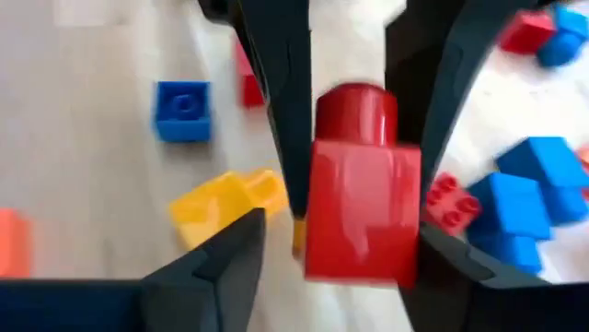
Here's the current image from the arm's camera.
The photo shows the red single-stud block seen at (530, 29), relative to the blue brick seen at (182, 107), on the right.
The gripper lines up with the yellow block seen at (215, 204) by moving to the left.
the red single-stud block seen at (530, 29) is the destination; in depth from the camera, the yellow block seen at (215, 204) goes farther
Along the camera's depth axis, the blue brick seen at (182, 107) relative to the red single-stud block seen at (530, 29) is closer.
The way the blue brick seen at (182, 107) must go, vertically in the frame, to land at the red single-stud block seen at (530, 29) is up.
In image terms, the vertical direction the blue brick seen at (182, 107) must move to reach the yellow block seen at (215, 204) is down.
